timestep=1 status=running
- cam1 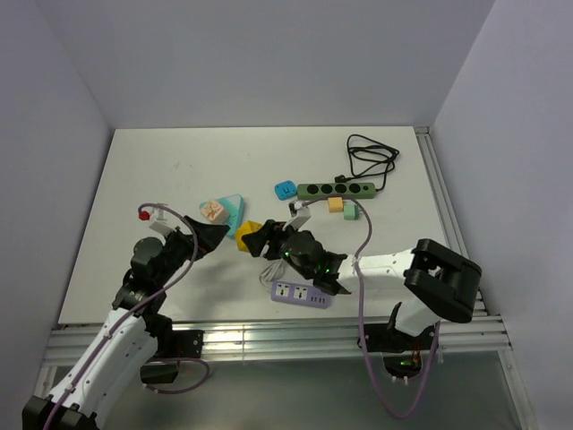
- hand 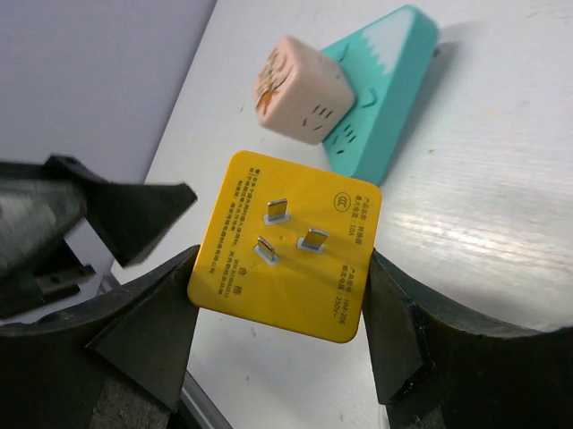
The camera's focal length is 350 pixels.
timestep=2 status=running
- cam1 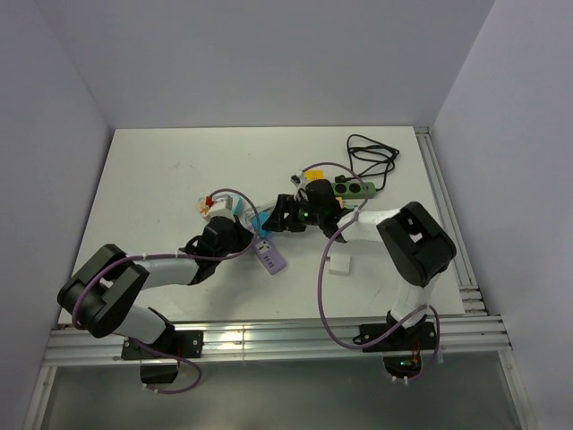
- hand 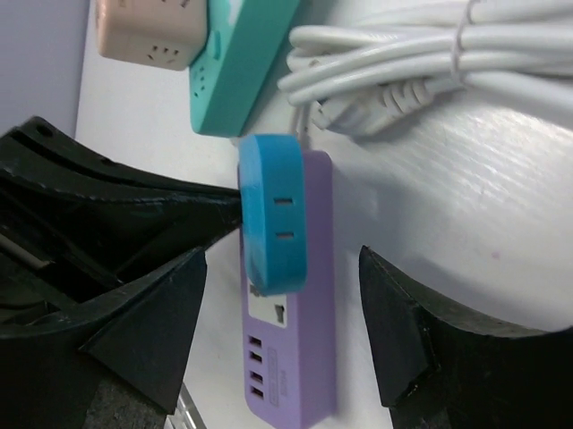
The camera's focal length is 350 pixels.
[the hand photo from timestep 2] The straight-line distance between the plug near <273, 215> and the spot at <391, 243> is 7.1 centimetres.
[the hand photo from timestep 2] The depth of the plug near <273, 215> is 12.9 centimetres.
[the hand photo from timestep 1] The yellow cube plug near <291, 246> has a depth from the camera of 12.4 centimetres.
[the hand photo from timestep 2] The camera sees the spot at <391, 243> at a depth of 17.2 centimetres.
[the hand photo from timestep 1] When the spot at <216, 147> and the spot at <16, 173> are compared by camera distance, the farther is the spot at <216, 147>.
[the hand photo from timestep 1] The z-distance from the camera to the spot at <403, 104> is 26.0 centimetres.
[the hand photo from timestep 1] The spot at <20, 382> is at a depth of 5.5 centimetres.
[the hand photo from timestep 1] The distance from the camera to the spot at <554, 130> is 20.9 centimetres.
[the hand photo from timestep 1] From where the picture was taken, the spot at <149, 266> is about 51.3 centimetres away.
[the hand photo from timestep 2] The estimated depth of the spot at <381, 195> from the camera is 17.5 centimetres.
